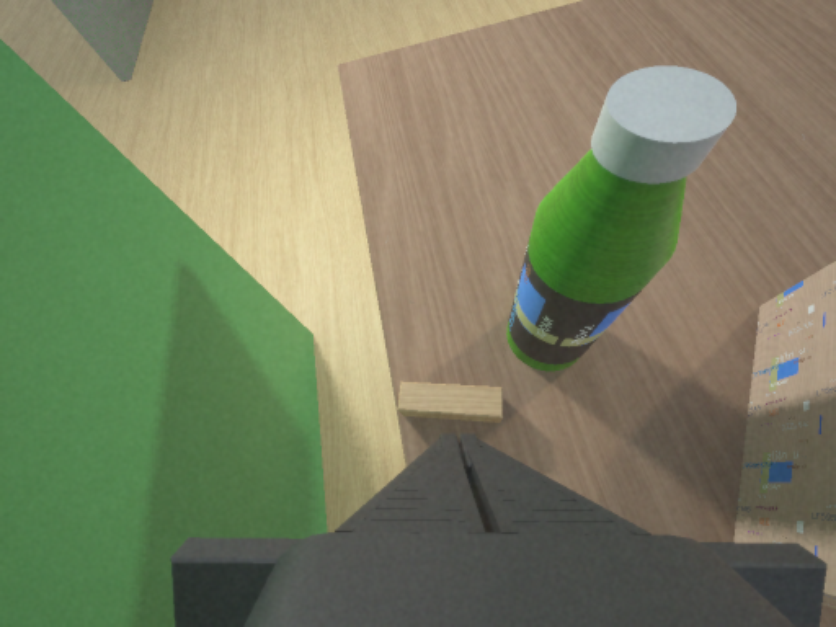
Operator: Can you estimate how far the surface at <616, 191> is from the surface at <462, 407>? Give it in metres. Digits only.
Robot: 0.136
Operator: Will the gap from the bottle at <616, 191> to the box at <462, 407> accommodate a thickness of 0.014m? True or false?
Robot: True.
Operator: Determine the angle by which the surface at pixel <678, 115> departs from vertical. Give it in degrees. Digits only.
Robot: 90
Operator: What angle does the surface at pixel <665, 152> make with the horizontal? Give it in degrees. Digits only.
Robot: 90
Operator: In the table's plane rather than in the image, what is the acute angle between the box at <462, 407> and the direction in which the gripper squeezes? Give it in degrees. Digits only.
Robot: 5
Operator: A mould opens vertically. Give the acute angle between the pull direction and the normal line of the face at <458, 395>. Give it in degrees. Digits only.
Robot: 0
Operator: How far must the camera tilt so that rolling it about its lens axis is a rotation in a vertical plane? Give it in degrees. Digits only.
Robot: 64
